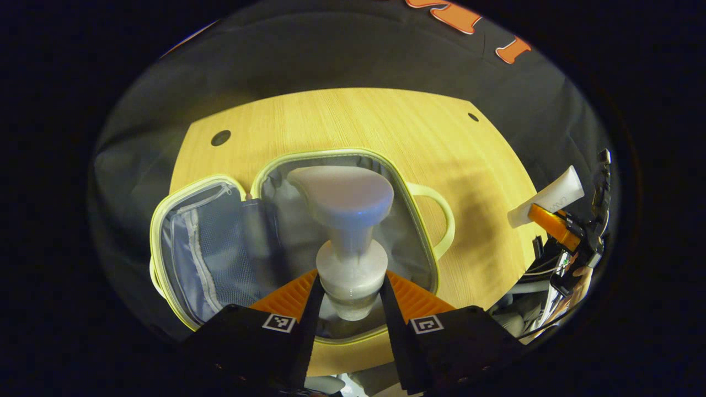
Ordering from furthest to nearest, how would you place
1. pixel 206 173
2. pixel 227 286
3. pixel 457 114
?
pixel 457 114 → pixel 206 173 → pixel 227 286

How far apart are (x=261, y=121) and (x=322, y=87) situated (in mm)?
217

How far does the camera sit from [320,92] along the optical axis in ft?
1.476

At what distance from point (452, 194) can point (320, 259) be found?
1.160 ft

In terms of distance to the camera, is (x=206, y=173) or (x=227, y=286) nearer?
(x=227, y=286)

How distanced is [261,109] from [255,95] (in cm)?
5.7

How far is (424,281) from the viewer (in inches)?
8.59

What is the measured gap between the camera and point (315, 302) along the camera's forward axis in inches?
3.94

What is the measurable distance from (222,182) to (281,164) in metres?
0.111

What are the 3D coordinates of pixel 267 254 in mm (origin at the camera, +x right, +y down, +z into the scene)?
(-110, 78, 202)

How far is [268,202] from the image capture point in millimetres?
268

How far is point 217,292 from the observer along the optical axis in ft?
0.605

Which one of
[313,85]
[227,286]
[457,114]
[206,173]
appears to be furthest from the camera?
[457,114]

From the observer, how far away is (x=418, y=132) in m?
0.428

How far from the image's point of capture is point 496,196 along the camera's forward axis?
37.2 cm

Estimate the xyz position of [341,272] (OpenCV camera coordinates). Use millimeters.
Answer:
(-6, 50, 101)

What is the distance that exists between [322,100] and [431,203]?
434 mm

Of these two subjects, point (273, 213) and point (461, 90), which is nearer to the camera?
point (273, 213)

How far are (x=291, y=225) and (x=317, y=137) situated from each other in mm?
237

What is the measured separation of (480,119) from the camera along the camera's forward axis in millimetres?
566

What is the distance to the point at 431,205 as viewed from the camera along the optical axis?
0.334m

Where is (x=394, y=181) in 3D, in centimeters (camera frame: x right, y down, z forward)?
(6.9, -3.7, 27.9)
